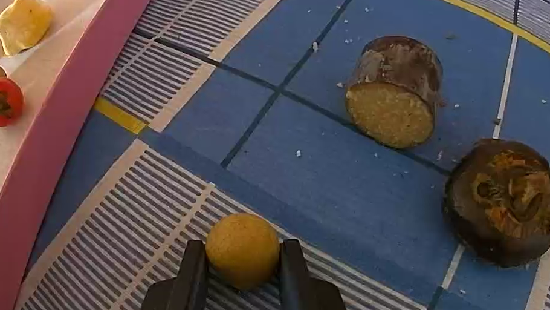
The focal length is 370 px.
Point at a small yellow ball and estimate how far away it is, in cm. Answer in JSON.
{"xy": [242, 259], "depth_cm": 11.1}
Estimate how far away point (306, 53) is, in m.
0.172
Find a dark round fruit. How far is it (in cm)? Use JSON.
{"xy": [502, 201], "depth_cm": 10.0}
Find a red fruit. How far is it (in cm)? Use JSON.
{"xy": [0, 102], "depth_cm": 15.6}
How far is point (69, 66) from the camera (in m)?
0.145
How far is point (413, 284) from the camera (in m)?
0.113
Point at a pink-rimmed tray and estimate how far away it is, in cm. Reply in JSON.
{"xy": [105, 44], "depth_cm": 16.9}
